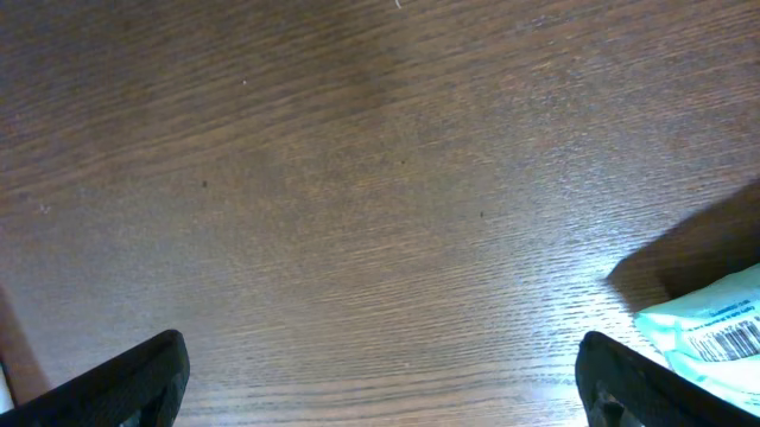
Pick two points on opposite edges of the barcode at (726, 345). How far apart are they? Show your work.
True size ≈ 1.2 cm
Opposite edges: (722, 330), (731, 359)
Size in the image = √((731 - 722)² + (359 - 330)²) = 30 px
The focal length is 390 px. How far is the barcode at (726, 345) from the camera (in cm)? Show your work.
Depth = focal length · true size / size in the image = 390 · 1.2 / 30 = 15.6 cm
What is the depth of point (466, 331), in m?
0.203
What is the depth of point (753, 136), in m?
0.159
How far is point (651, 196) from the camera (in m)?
0.171
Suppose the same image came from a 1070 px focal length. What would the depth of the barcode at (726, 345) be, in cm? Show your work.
Depth = focal length · true size / size in the image = 1070 · 1.2 / 30 = 42.8 cm
